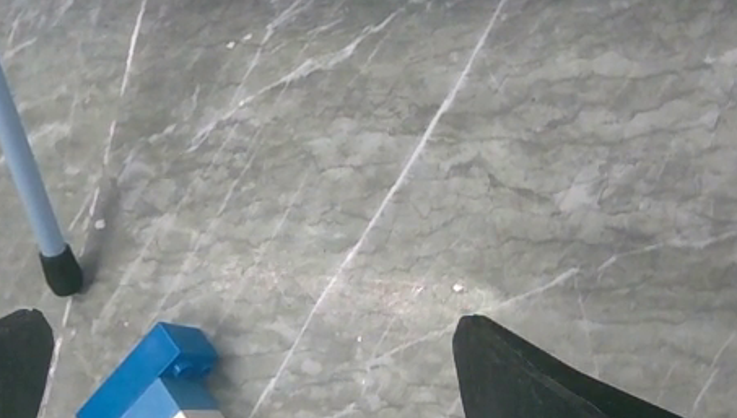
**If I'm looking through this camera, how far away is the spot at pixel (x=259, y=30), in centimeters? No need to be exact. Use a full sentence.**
In camera coordinates, the spot at pixel (x=259, y=30) has a depth of 37 centimeters.

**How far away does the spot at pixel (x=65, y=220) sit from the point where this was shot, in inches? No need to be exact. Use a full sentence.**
From the viewpoint of this photo, the spot at pixel (x=65, y=220) is 15 inches away.

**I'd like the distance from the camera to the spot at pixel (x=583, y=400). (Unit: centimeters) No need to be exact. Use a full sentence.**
Looking through the camera, the spot at pixel (x=583, y=400) is about 10 centimeters away.

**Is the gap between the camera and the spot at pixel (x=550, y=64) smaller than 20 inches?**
Yes

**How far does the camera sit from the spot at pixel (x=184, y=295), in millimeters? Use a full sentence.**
The spot at pixel (x=184, y=295) appears at a camera distance of 347 millimeters.

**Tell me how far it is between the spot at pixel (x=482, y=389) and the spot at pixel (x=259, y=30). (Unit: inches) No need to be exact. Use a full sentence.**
The distance separating the spot at pixel (x=482, y=389) and the spot at pixel (x=259, y=30) is roughly 11 inches.

